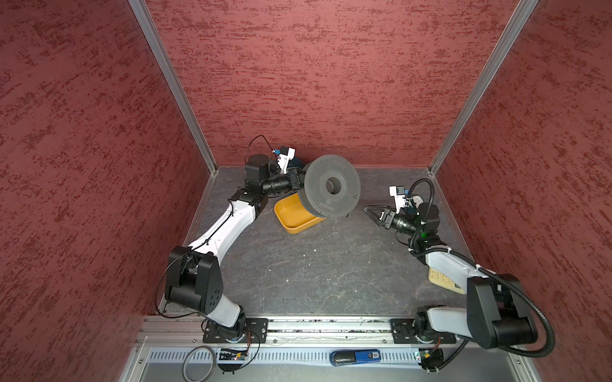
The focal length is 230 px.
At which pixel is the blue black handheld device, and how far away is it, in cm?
(337, 357), 66.8 cm
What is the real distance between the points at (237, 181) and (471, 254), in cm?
113.1
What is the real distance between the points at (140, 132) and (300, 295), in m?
0.775
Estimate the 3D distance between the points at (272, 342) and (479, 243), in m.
0.870
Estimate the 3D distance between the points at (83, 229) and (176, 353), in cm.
46.7
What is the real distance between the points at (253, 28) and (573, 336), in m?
1.277
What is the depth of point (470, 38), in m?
0.793
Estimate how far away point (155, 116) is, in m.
0.821
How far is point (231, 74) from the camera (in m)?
0.892
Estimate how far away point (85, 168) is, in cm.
57.1
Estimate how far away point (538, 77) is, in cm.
68.9
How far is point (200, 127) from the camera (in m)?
1.088
